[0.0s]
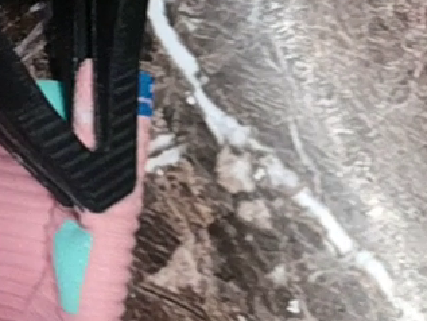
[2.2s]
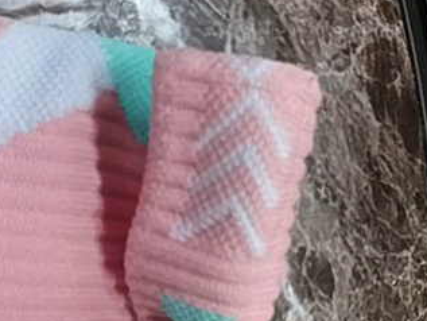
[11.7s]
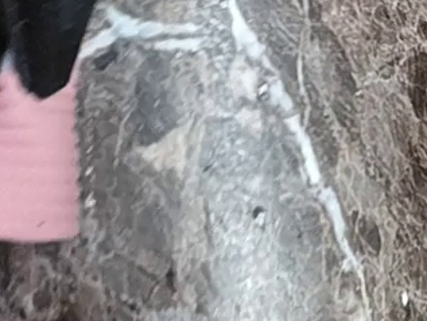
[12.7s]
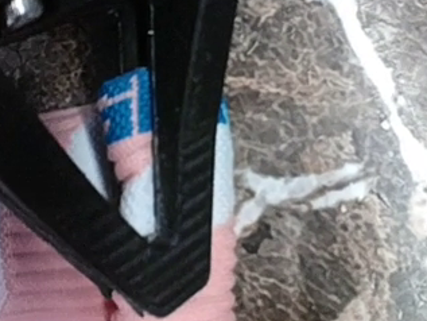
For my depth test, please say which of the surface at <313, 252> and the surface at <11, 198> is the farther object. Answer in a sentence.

The more distant is the surface at <313, 252>.

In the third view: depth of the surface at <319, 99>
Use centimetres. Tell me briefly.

Maybe 15.6 centimetres.

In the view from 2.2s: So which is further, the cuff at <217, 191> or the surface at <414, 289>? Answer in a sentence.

The surface at <414, 289> is further.

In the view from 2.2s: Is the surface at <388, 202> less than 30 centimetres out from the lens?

yes

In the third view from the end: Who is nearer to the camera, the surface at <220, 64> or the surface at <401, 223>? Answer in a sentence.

The surface at <220, 64> is closer to the camera.

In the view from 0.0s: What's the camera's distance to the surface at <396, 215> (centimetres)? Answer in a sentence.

The surface at <396, 215> sits about 13.9 centimetres away.

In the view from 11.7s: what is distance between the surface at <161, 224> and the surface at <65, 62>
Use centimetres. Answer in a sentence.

The distance is about 5.5 centimetres.

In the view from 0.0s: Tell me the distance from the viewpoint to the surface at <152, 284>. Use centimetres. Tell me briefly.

13.5 centimetres, roughly.

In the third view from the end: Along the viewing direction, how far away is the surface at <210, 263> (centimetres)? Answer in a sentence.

It's about 7.6 centimetres away.

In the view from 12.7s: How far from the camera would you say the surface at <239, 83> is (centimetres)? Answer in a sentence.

I'd say 11.8 centimetres.

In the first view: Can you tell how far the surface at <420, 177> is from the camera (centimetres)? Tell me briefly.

About 14.0 centimetres.

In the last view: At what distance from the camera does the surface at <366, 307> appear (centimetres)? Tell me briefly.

Close to 10.9 centimetres.

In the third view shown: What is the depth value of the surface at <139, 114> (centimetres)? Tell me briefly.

About 13.6 centimetres.

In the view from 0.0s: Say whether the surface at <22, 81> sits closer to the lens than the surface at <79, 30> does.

yes

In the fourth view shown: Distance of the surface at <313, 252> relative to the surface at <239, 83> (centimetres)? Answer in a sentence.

It comes to 4.7 centimetres.

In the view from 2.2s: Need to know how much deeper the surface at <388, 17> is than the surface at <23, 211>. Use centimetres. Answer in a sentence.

My estimate is 6.4 centimetres.

